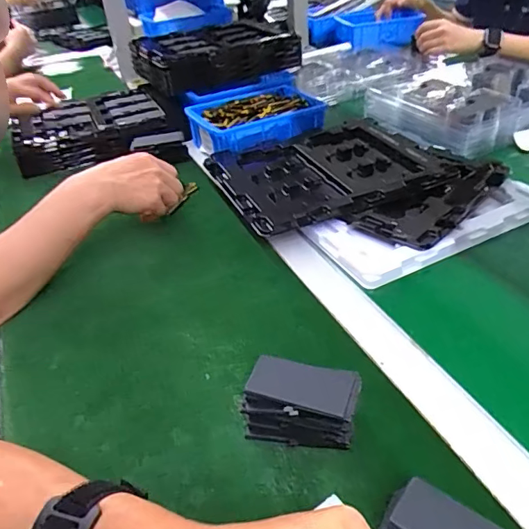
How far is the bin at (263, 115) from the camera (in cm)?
78.2
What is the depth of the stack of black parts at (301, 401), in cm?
35.3
